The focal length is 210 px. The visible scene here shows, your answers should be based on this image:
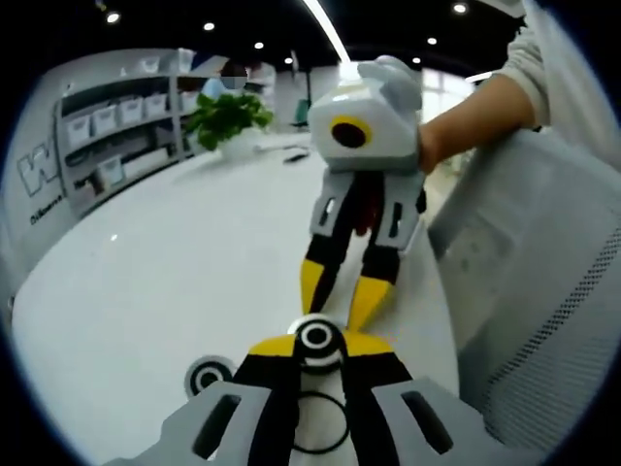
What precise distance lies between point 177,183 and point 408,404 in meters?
0.770

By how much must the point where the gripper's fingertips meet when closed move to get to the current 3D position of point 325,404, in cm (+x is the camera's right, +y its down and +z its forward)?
(0.3, 4.6, -1.6)

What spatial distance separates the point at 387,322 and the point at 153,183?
37.60 inches

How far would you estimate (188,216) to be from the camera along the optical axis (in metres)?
0.333

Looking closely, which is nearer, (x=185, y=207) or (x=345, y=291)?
(x=345, y=291)

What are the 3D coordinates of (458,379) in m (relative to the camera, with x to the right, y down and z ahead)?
(0.104, 0.102, 0.097)

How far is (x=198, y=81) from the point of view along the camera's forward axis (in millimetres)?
1879

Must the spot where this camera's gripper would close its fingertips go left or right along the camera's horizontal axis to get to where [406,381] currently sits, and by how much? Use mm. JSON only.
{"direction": "right", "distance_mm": 29}

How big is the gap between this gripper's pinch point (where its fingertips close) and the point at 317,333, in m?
0.012

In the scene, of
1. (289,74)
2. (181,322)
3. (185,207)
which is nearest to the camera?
(181,322)

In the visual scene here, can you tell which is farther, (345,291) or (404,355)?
(345,291)

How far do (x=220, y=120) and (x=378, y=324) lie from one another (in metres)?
0.782

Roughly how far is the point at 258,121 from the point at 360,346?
2.655 feet

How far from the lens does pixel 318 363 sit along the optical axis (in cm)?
11.0

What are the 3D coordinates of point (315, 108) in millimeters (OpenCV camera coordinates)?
(0, -84, 115)

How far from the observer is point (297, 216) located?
0.307 metres

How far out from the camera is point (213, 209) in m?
0.352

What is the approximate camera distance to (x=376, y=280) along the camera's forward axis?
0.128 metres

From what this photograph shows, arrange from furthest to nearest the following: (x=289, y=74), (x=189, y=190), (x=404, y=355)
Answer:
(x=289, y=74)
(x=189, y=190)
(x=404, y=355)

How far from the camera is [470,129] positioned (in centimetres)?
16.6

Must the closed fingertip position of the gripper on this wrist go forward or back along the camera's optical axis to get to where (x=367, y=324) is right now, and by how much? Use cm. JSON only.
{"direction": "forward", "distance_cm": 3.6}

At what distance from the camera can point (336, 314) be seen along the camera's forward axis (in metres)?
0.162

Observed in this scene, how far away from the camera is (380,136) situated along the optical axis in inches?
4.50

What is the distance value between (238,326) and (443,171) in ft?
15.195

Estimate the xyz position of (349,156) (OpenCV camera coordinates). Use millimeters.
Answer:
(24, -59, 140)

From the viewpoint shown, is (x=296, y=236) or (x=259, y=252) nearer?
(x=259, y=252)

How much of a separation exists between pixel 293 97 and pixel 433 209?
14.066 feet
